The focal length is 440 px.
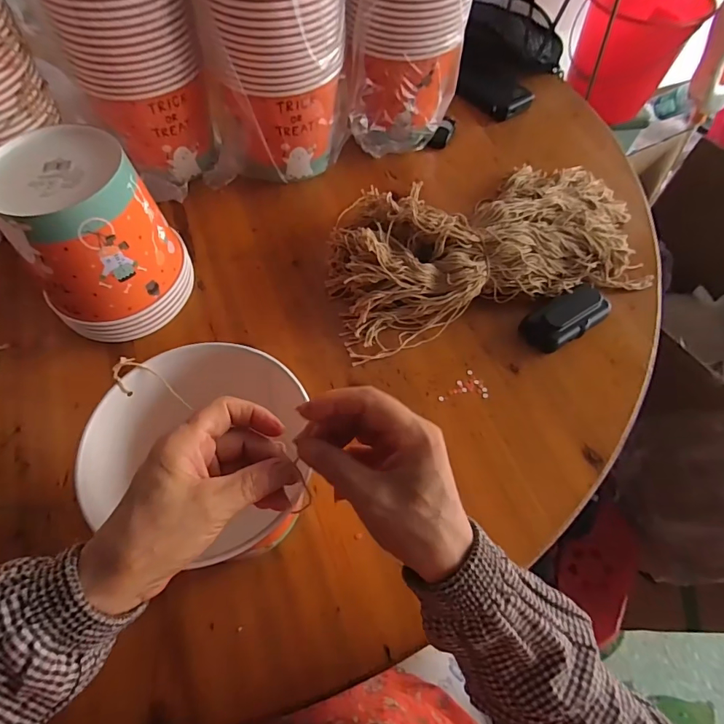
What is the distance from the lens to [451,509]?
24.6 centimetres

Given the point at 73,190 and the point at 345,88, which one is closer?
the point at 73,190

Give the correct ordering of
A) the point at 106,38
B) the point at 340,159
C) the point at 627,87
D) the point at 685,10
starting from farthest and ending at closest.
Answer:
the point at 627,87
the point at 685,10
the point at 340,159
the point at 106,38

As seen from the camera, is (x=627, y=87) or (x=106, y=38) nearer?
(x=106, y=38)

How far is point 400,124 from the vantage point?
0.660 m

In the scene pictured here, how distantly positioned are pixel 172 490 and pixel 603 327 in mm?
503

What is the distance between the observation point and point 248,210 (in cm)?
62.6

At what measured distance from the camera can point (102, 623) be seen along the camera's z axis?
0.674ft

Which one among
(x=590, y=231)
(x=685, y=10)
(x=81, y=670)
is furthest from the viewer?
(x=685, y=10)

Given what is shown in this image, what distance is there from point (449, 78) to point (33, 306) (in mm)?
633

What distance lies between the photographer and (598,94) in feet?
5.070

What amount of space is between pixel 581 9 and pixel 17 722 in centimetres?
182.2

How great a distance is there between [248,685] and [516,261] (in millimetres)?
496

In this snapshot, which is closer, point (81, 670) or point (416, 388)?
point (81, 670)

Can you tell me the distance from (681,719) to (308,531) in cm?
109.0

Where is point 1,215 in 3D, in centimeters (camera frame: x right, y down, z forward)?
(-31.4, -12.7, 37.3)

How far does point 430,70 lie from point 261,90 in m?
0.228

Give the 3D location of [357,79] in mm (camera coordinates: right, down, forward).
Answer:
(-7, -367, 589)

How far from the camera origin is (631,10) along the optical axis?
1.394 m

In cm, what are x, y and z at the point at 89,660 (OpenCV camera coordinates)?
(-14.0, 15.4, 21.5)

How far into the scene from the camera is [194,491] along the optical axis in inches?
9.21

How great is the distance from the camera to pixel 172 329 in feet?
1.675

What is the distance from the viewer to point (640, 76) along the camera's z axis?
1419mm
